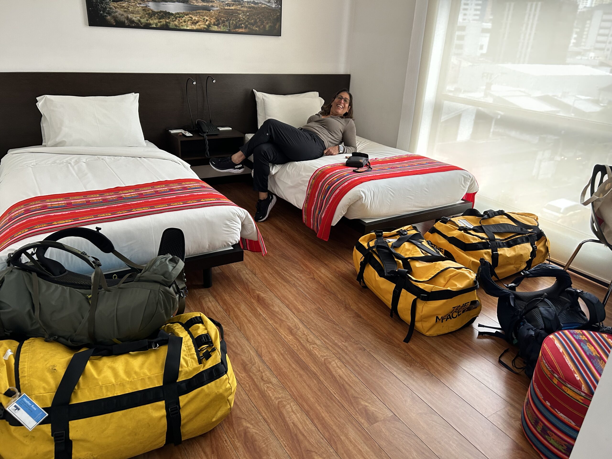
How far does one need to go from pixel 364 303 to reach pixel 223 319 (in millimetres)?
774

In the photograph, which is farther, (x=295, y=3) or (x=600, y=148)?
(x=295, y=3)

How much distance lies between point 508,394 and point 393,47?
3226mm

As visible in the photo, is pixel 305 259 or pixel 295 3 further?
pixel 295 3

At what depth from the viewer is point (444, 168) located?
3.30 meters

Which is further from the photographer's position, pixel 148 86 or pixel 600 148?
pixel 148 86

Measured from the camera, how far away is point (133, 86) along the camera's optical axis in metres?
3.61

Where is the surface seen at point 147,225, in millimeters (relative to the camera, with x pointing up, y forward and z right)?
(21, 2133, -762)

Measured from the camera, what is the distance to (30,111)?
3309 mm

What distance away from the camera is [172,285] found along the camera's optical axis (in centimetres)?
175

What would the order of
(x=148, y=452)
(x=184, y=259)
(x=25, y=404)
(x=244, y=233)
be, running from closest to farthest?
1. (x=25, y=404)
2. (x=148, y=452)
3. (x=184, y=259)
4. (x=244, y=233)

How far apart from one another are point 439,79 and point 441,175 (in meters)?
1.08

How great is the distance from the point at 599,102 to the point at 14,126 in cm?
401

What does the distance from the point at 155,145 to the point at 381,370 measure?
2820mm

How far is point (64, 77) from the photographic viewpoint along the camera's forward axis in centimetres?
336

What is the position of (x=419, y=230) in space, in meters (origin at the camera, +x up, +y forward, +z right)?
(0.00, 3.49, 0.90)

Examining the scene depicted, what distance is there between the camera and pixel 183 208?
2.30m

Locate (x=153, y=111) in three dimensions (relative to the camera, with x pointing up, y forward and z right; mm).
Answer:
(994, 3727, -1283)

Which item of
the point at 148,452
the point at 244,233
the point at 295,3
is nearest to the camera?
the point at 148,452

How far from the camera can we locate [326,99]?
4.64m

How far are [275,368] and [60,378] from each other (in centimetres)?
86

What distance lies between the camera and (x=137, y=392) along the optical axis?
1430 mm

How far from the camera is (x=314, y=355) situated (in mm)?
2041
